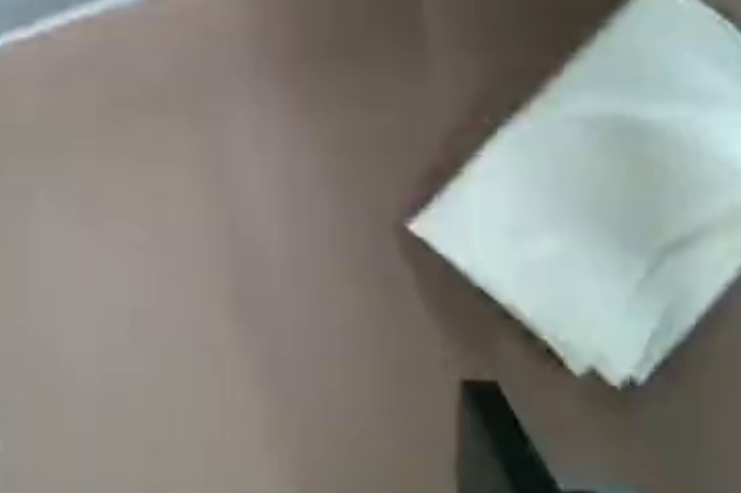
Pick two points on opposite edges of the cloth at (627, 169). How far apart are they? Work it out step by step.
Actual size: about 19.6 cm
Edge pixels: (545, 88), (736, 277)
Size in the image = sqrt((736 - 545)^2 + (277 - 88)^2) = 269 px
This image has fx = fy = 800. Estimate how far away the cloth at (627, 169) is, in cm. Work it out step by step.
Distance = focal length * actual size / size in the image = 800 * 19.6 / 269 = 58.3 cm
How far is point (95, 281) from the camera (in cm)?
56.5
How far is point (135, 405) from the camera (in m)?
0.584
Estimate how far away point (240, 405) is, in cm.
59.0
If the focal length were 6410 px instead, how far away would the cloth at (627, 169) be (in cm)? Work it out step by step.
Distance = focal length * actual size / size in the image = 6410 * 19.6 / 269 = 467.0 cm
